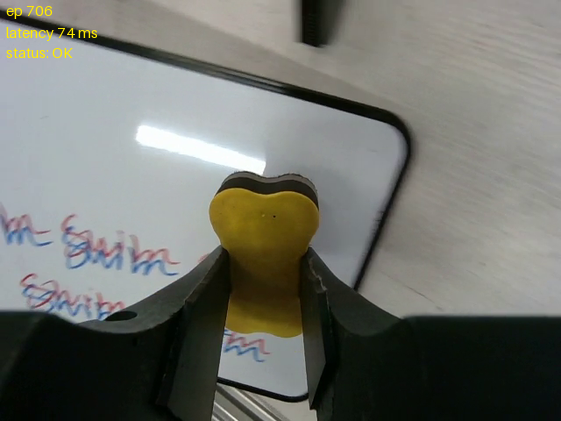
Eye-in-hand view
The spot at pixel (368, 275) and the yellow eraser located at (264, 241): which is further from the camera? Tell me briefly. The spot at pixel (368, 275).
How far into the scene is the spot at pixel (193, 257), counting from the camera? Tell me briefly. 22.7 centimetres or so.
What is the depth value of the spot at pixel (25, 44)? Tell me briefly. Somewhere near 18.3 centimetres.
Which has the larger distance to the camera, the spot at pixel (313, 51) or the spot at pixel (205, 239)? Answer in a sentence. It would be the spot at pixel (205, 239).
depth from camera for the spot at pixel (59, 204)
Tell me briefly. Approximately 21.5 centimetres.
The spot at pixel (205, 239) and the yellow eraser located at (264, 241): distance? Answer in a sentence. That's roughly 10.4 centimetres.
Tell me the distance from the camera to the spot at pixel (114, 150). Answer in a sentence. Its depth is about 20.3 centimetres.
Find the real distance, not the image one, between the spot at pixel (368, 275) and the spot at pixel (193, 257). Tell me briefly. Best guess: 11.3 centimetres.
